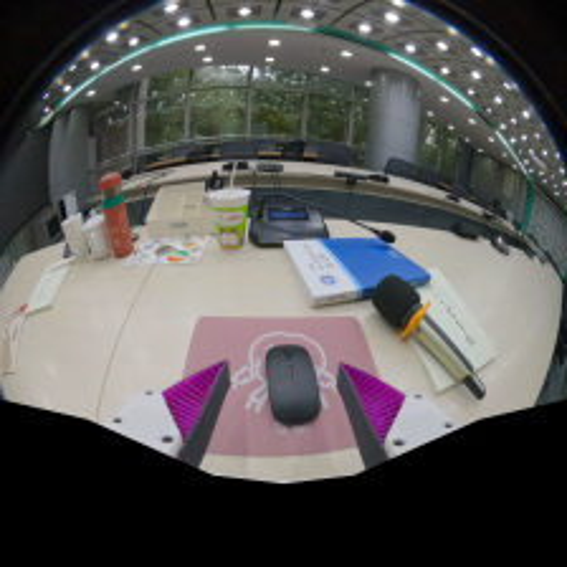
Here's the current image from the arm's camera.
| nearest to cam (the spot at pixel [191, 307]|the spot at pixel [170, 249]) | the spot at pixel [191, 307] |
| the spot at pixel [292, 434] distance from lens | 0.202 m |
| est. distance the spot at pixel [170, 249] to the spot at pixel [393, 112] | 4.197 m |
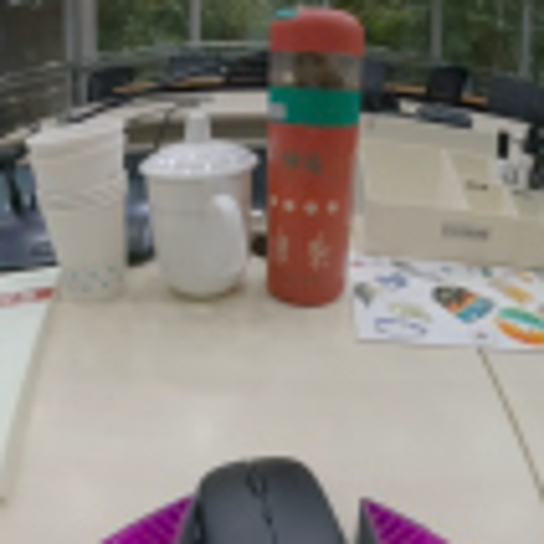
| nearest to cam (the spot at pixel [392, 151]|the spot at pixel [484, 2]) | the spot at pixel [392, 151] |
| the spot at pixel [94, 17] distance from lens | 4.243 m |
| est. distance the spot at pixel [146, 74] to the spot at pixel [120, 79] | 0.489 m |
